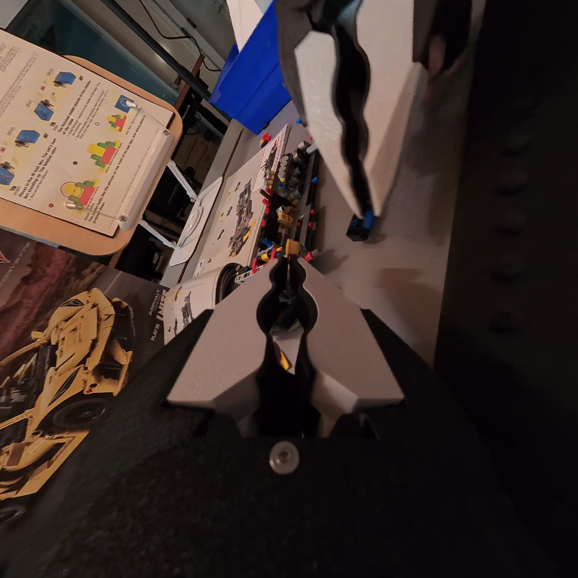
In this photo, of the spot at pixel 540,150 and the spot at pixel 373,233, the more distant one is the spot at pixel 373,233.
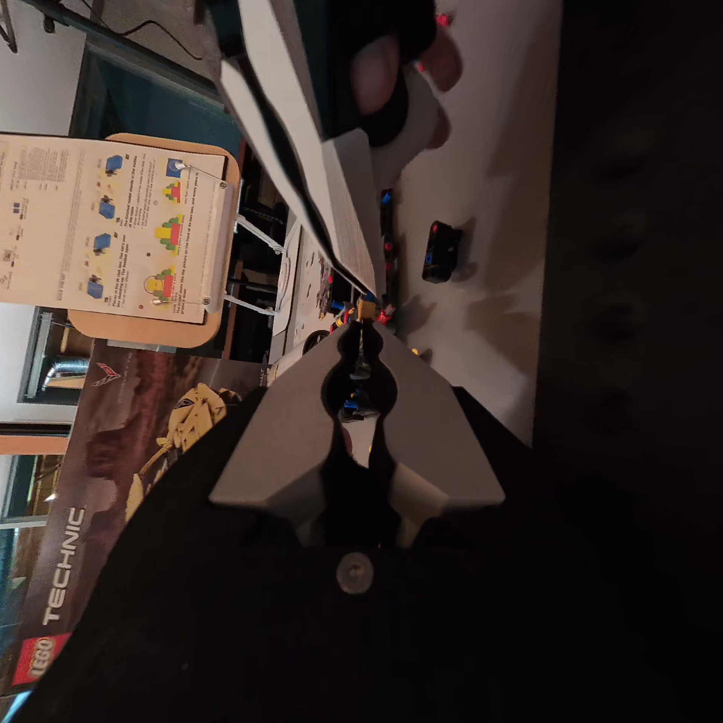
In this photo, of the spot at pixel 401,156 and the spot at pixel 568,353, the more distant one is the spot at pixel 401,156.
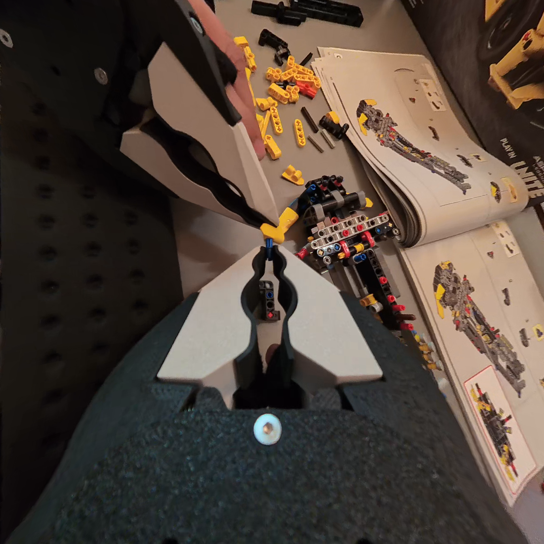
In this photo, of the spot at pixel 498,268 and the spot at pixel 260,148, the more distant one is the spot at pixel 498,268.
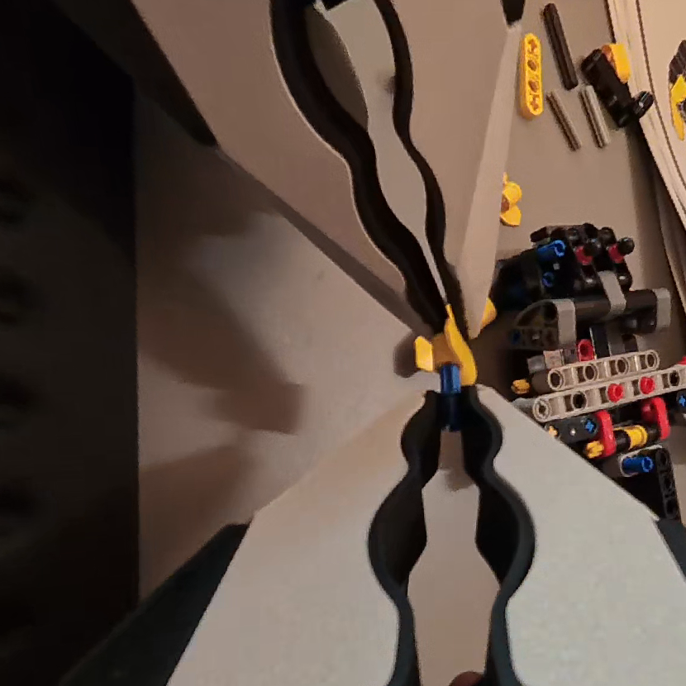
In this photo, of the spot at pixel 544,452 and the spot at pixel 85,260, the more distant one is the spot at pixel 85,260.
